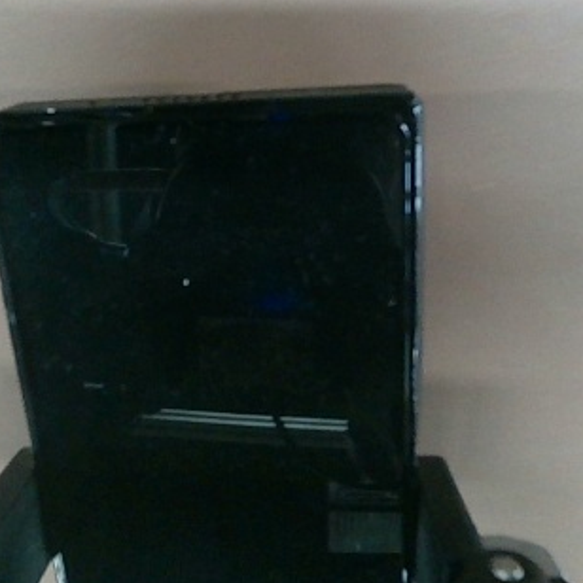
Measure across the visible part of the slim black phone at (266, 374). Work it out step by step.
Physical size ≈ 7.0 cm
Opposite edges: (19, 374), (415, 374)
Apparent size = 415 - 19 = 396 px
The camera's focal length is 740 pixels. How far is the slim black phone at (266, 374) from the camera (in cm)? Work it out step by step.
Distance from the camera = focal length × physical size / apparent size = 740 × 7.0 / 396 = 13.1 cm
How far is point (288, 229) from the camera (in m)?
0.12
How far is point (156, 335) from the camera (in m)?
0.13
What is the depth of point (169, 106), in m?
0.12
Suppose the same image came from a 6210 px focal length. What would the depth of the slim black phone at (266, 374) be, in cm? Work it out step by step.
Distance from the camera = focal length × physical size / apparent size = 6210 × 7.0 / 396 = 109.8 cm
